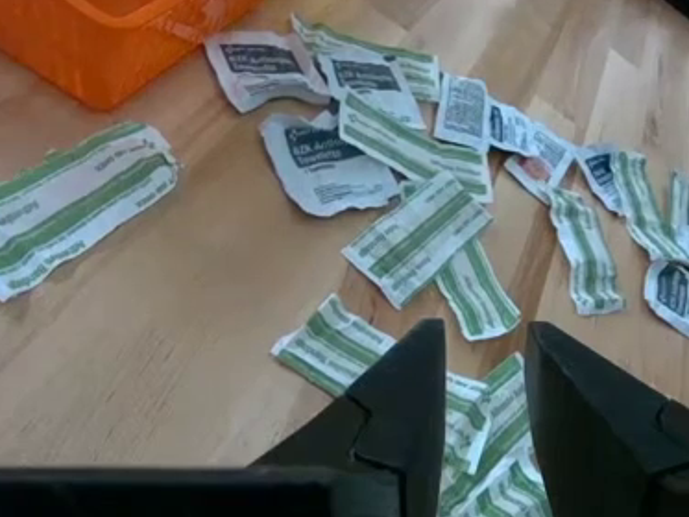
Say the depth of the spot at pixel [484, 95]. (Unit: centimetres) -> 35.0cm
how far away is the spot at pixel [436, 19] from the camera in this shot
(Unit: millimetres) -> 386mm
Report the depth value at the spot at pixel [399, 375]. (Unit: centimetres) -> 8.1cm
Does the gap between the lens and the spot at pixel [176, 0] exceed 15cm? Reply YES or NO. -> YES
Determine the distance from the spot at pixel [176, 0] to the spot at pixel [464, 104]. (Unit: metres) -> 0.177m
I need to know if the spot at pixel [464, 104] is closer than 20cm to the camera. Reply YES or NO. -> NO
